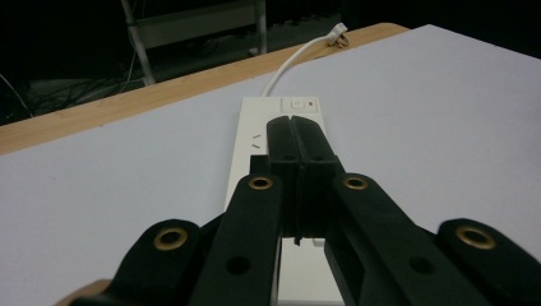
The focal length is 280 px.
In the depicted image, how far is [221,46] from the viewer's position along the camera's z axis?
7.026ft

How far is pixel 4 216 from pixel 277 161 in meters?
0.274

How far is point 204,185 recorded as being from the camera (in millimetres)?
252

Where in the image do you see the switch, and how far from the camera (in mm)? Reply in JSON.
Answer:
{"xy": [294, 102], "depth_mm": 300}

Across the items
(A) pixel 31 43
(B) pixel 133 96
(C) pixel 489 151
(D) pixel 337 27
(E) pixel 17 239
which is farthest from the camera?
(A) pixel 31 43

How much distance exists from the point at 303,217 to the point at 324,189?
0.039 ft

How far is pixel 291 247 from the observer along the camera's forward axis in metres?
0.181

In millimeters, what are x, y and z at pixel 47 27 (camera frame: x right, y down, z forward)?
(-1194, -675, 1474)

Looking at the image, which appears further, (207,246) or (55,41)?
(55,41)

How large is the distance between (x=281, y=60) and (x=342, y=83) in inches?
5.36

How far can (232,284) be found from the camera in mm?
48

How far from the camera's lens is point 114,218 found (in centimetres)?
22.8

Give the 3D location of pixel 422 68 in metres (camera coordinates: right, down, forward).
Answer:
(0.231, -0.129, 0.416)

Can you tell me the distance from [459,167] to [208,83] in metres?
0.339

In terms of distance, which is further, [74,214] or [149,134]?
[149,134]

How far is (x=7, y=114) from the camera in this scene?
129.5 cm

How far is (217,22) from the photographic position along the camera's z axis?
177.7 cm

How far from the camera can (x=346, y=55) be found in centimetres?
45.3
